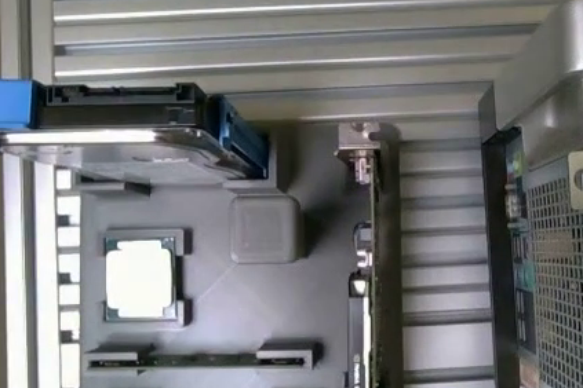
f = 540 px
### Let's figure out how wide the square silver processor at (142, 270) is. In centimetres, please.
4.8 centimetres.

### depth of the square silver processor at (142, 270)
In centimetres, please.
35.2 centimetres.

